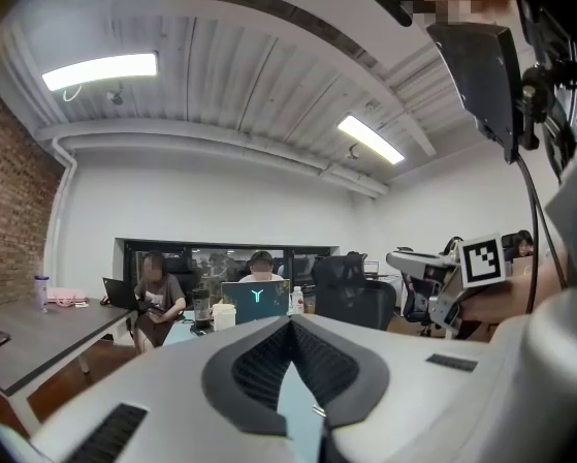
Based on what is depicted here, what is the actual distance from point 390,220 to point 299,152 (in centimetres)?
210.3

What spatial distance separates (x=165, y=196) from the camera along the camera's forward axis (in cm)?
158.0

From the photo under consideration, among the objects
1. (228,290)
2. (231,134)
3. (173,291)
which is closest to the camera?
(228,290)

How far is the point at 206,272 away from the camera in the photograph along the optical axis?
183.2 cm

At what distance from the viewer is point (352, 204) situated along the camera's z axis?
3.204 m

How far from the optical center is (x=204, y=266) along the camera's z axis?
6.009ft

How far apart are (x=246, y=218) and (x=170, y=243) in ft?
3.420

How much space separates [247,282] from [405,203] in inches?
117.40

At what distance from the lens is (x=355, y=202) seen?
327.7 cm

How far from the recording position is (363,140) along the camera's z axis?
4.681ft

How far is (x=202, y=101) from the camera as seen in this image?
1.308 metres

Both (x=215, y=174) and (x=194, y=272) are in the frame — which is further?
(x=215, y=174)

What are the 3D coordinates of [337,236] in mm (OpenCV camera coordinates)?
(898, 82, 2824)

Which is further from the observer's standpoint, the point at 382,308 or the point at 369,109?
the point at 369,109

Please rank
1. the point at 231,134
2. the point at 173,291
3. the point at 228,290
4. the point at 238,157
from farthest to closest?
1. the point at 238,157
2. the point at 231,134
3. the point at 173,291
4. the point at 228,290

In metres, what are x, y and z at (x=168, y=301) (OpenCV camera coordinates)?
(-1.026, 0.596, 1.050)

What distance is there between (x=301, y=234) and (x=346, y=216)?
45.32 inches

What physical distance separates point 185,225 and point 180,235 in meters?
0.130

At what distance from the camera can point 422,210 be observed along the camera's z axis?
86.05 inches

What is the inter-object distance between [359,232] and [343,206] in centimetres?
66.4

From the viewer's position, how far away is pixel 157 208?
1514 millimetres

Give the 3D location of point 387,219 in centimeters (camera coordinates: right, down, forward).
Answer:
(188.3, -23.7, 271.0)

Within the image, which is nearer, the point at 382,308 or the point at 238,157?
the point at 382,308
